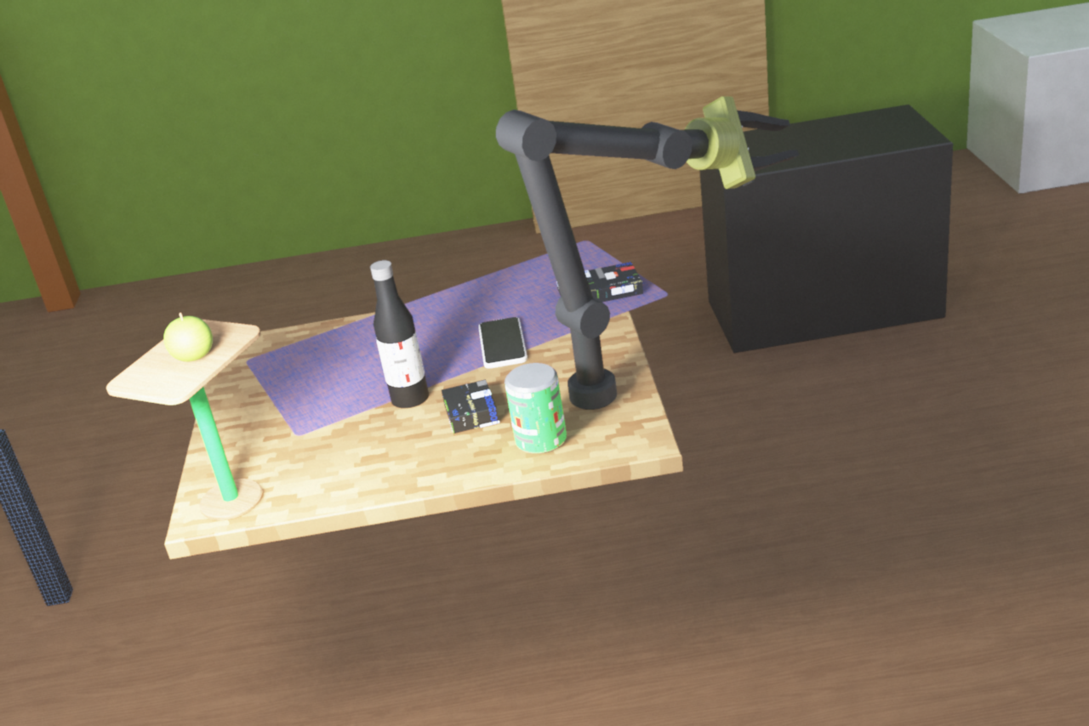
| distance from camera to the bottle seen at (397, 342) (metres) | 1.83 |
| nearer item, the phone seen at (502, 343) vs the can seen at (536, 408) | can |
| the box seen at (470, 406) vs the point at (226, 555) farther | point at (226, 555) |
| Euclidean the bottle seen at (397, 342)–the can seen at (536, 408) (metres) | 0.26 |
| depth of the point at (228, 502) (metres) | 1.73 |
